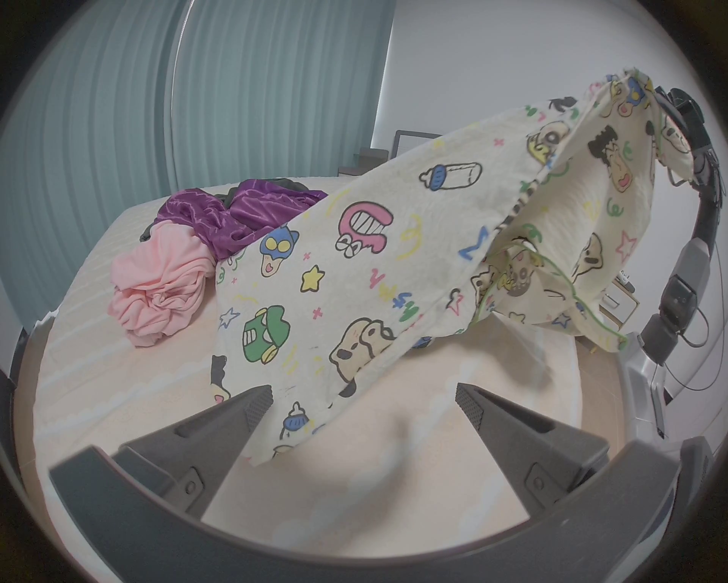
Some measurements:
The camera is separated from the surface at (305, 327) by five inches.
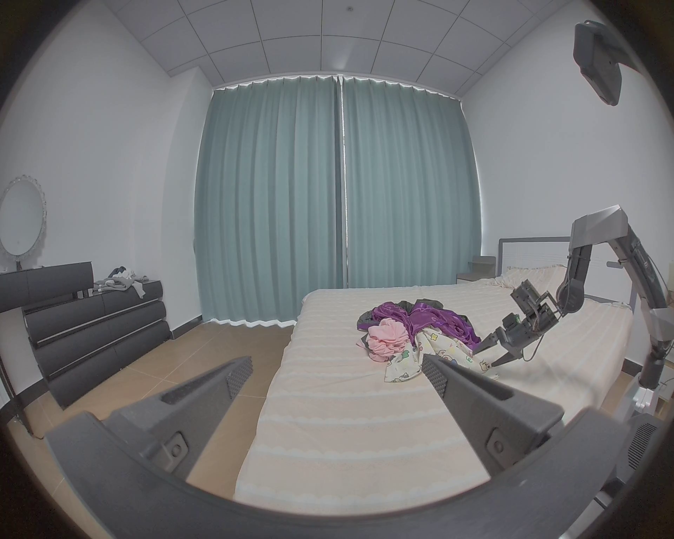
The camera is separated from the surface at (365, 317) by twenty-eight inches.
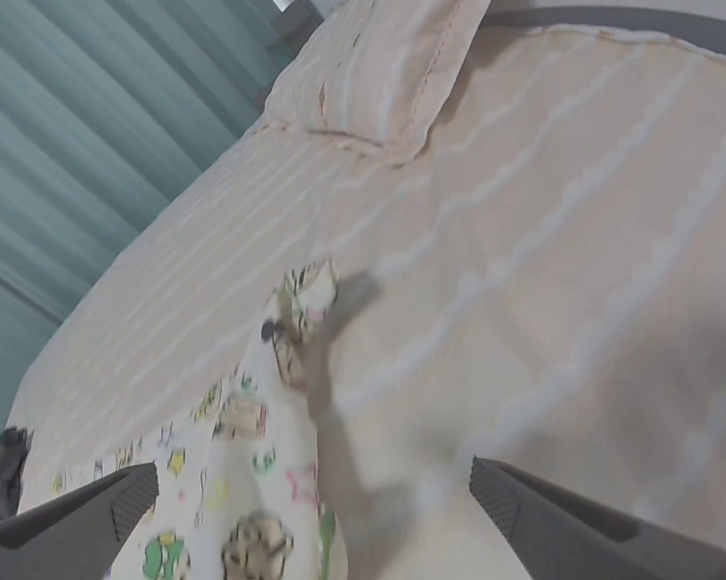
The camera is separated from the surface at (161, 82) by forty-one inches.
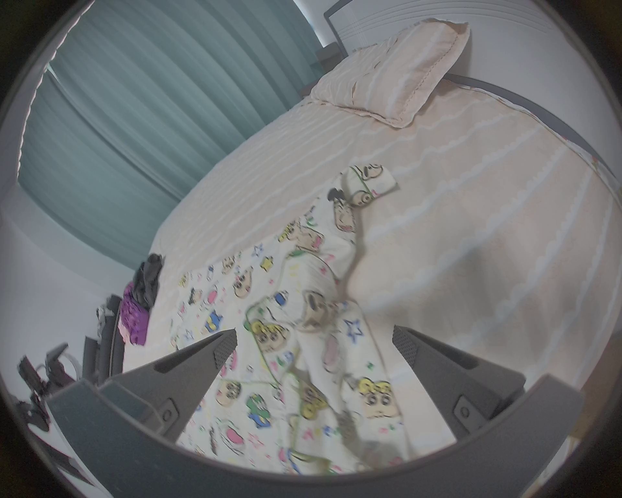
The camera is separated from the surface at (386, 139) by eleven inches.
